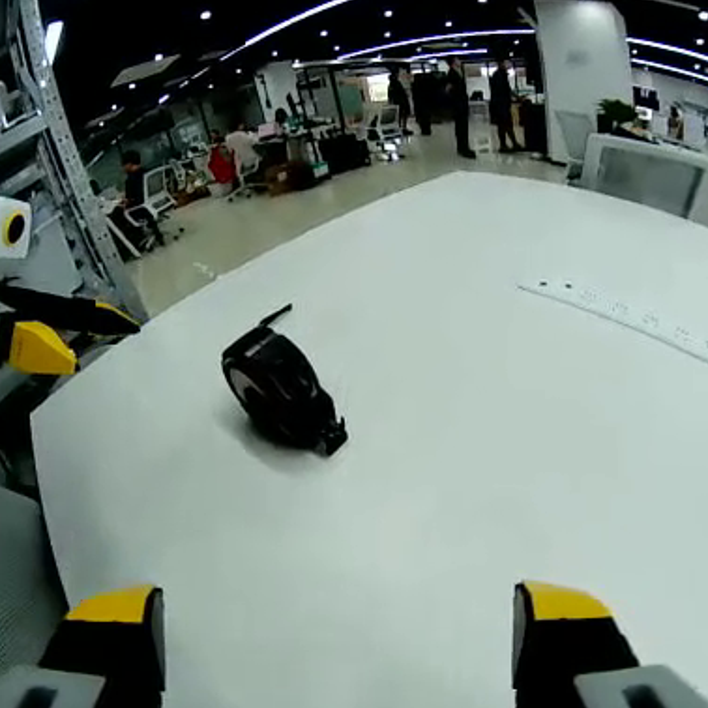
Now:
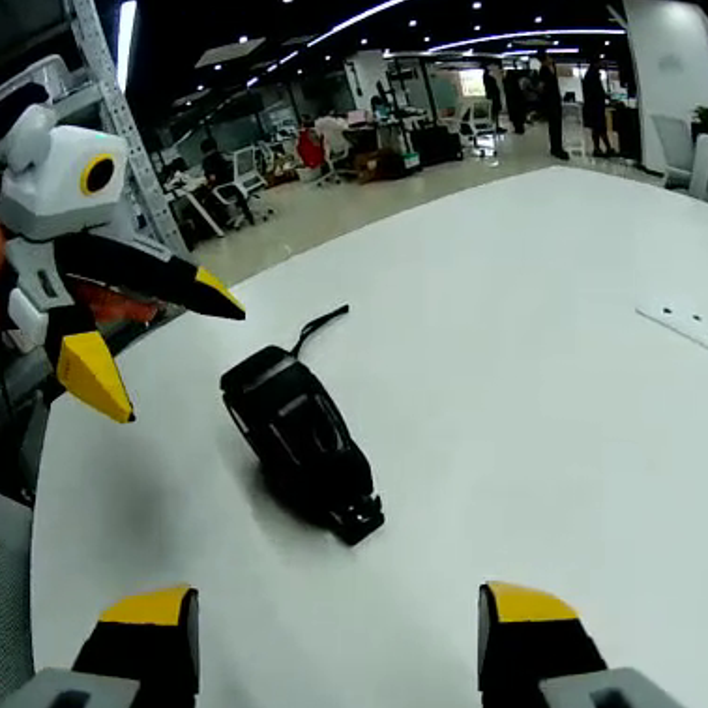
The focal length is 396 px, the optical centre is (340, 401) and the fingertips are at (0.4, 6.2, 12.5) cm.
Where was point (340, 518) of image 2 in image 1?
[320, 438]
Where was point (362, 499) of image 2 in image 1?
[330, 423]
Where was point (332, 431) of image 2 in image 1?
[309, 377]
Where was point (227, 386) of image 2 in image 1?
[230, 356]
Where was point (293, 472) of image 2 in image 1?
[285, 407]
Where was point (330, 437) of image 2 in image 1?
[308, 384]
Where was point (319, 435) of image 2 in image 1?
[302, 376]
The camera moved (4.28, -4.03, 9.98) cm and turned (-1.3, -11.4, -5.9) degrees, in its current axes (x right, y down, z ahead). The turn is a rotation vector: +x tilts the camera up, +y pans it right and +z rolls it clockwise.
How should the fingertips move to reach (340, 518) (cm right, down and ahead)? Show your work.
Same point in image 1: (320, 438)
Lens distortion: small
With the camera's turn undone = (320, 438) rotated by (1.3, 11.4, 5.9) degrees = (396, 431)
Disparity in y = 431 - 518 = -87 px
Pixels from centre = 431 - 401 = 30 px
Depth = (focal length × move down - pixels from centre × move ahead) / disparity = (396 × (-4.03) - 30 × 9.98) / (-87) = (-1595.88 - 299.4) / (-87) = -1895.28 / (-87) = 21.8 cm
Right of the camera ≈ 0.0 cm
Down from the camera ≈ 6.6 cm
From the fingertips = (right, down, depth) - fingertips = (0.0, 6.6, 21.8) - (0.4, 6.2, 12.5) = (-0.4, 0.4, 9.3) cm
Would closing now pinch that exact spot? no
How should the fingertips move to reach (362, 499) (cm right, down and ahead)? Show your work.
Same point in image 1: (330, 423)
Lens distortion: small
With the camera's turn undone = (330, 423) rotated by (1.3, 11.4, 5.9) degrees = (408, 417)
Disparity in y = 417 - 499 = -82 px
Pixels from centre = 417 - 401 = 16 px
Depth = (focal length × move down - pixels from centre × move ahead) / disparity = (396 × (-4.03) - 16 × 9.98) / (-82) = (-1595.88 - 159.68) / (-82) = -1755.56 / (-82) = 21.4 cm
Right of the camera = (x - centre x) × depth / focal length = (362 - 340) × 21.4 / 396 = 1.2 cm
Down from the camera = (y - centre y) × depth / focal length = (499 - 401) × 21.4 / 396 = 5.3 cm
From the fingertips = (right, down, depth) - fingertips = (1.2, 5.3, 21.4) - (0.4, 6.2, 12.5) = (0.8, -0.9, 8.9) cm
Would closing now pinch that exact spot? no
